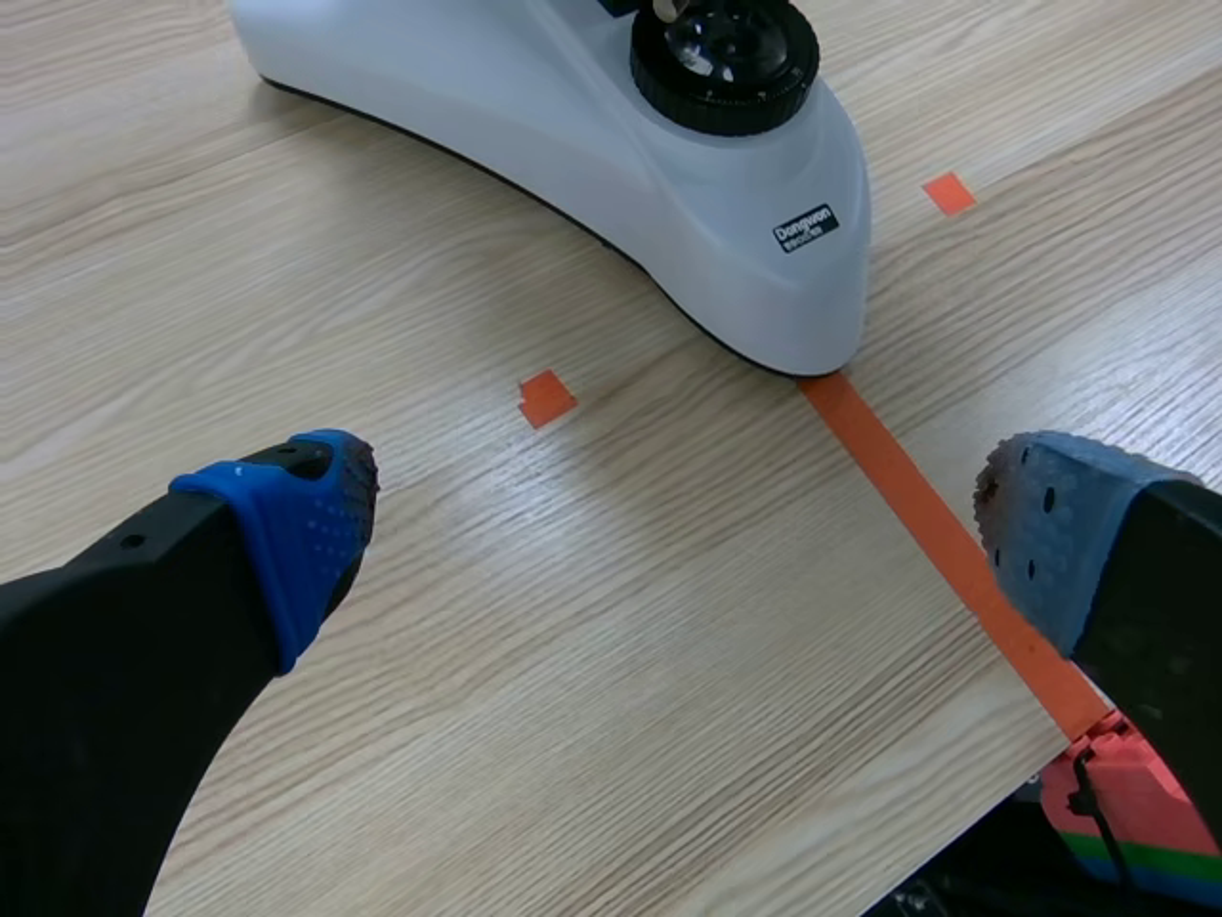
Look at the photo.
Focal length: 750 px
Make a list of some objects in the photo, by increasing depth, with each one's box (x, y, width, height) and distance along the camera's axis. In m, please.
white microscope: [231, 0, 640, 376]; 0.255 m
red plastic object: [519, 369, 58, 61]; 0.292 m
red plastic object: [924, 172, 52, 44]; 0.345 m

